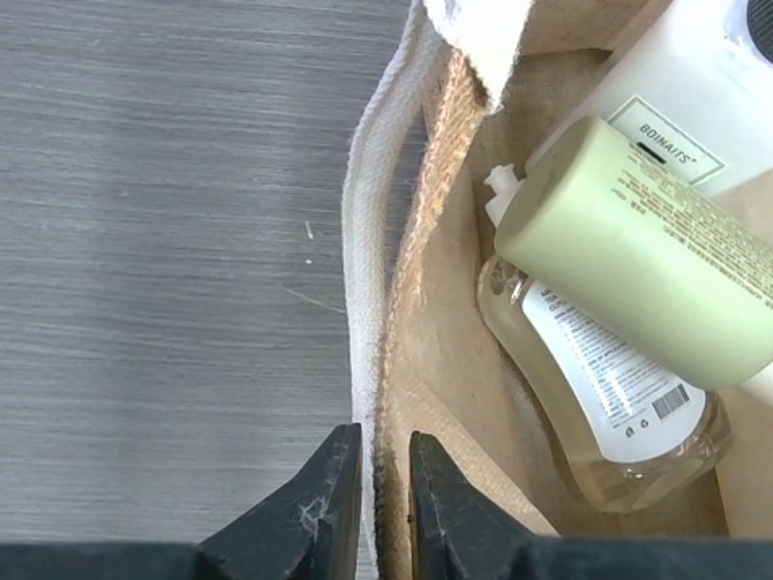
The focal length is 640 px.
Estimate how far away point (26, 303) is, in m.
0.334
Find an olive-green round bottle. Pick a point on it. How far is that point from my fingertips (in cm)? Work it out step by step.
Where the fingertips would meet: pixel (382, 441), depth ≈ 14.9 cm
Olive-green round bottle: pixel (652, 253), depth ≈ 25.1 cm
Ahead = object depth - fingertip depth = 25.1 - 14.9 = 10.2 cm
Right of the fingertips ≈ 10.5 cm
Down from the fingertips ≈ -6.2 cm
Total distance = √(ahead² + right² + down²) = √(10.2² + 10.5² + (-6.2)²) = 15.9 cm
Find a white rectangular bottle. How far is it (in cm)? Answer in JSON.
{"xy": [717, 91], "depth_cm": 22.5}
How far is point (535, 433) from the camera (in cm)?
36.1
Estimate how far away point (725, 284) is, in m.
0.256
